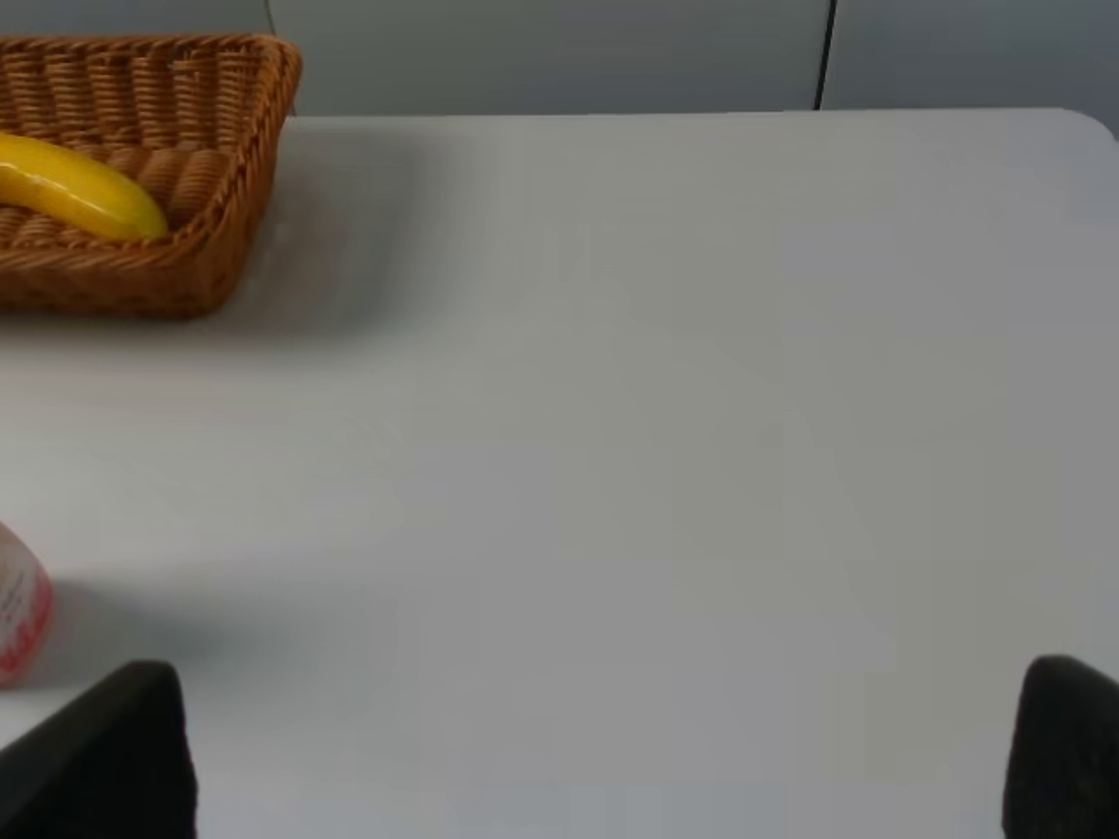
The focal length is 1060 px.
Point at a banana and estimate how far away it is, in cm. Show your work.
Position in the image: (48, 179)
Opposite edges: (70, 222), (92, 159)
Size in the image = √((92 − 70)² + (222 − 159)²) = 67 px
Physical size ≈ 3.5 cm
Depth = focal length × physical size ÷ size in the image = 1060 × 3.5 ÷ 67 = 55.4 cm
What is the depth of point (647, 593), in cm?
42.7
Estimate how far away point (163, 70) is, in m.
0.604
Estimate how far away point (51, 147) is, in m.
0.570
